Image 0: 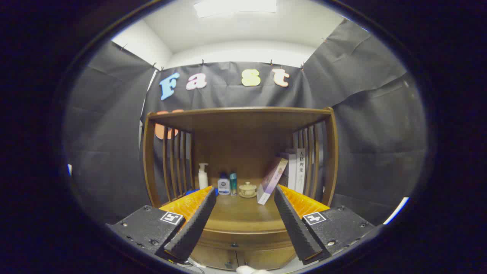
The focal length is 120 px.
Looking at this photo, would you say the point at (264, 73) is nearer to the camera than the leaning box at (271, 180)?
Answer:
No
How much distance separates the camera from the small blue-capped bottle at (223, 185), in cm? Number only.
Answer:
55.8
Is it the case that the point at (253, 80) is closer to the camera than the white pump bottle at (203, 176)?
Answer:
No
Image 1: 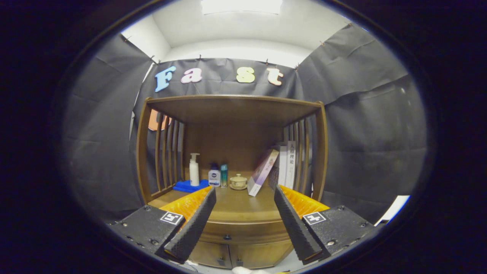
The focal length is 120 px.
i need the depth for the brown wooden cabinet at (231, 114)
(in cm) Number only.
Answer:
43.2
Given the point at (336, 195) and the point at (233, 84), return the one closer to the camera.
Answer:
point at (336, 195)
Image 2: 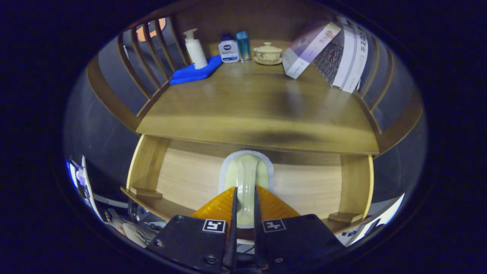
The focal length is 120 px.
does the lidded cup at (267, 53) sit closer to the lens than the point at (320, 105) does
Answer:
No
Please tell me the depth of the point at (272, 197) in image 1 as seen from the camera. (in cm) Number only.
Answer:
44.9
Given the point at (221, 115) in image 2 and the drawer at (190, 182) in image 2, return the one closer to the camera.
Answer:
point at (221, 115) in image 2
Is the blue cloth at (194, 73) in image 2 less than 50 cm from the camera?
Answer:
Yes
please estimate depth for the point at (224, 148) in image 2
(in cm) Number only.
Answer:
28.9
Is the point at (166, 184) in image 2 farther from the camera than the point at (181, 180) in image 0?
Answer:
No
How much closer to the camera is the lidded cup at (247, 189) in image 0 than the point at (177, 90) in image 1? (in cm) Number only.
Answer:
42.0
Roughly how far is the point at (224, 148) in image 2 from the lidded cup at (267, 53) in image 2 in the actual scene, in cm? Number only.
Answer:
30.8
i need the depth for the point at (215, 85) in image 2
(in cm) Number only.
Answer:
25.2
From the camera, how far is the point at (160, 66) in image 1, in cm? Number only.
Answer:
88.8
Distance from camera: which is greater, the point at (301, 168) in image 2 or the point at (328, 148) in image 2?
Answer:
point at (301, 168) in image 2
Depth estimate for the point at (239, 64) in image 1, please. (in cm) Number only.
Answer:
110.8
